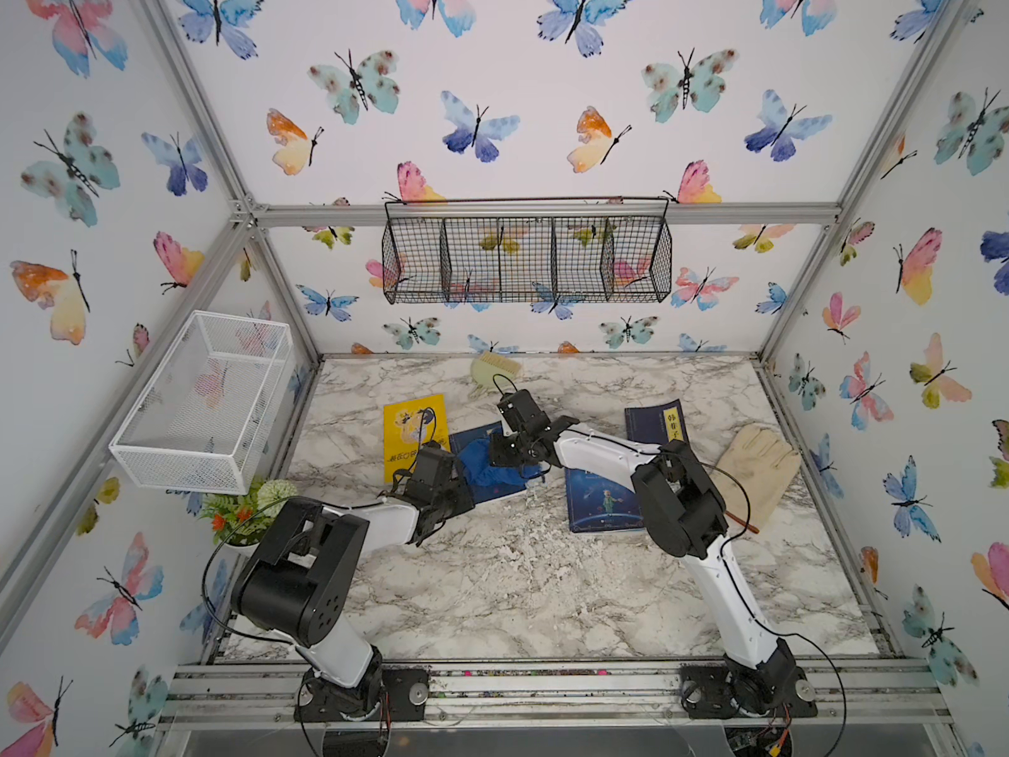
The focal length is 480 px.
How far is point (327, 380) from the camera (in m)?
1.19
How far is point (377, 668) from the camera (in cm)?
67.1
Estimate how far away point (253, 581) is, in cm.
47.0
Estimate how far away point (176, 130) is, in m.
0.79
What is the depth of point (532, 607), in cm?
84.5
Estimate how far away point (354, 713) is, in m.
0.69
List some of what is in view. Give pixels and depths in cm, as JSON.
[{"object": "dark blue Chinese book", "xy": [456, 442], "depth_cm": 105.0}, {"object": "aluminium base rail", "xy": [885, 691], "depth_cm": 76.7}]
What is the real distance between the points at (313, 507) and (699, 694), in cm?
65.7
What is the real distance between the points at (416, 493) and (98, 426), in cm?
41.9
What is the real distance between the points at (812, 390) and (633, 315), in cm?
44.2
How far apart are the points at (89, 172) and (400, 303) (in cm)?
48.0
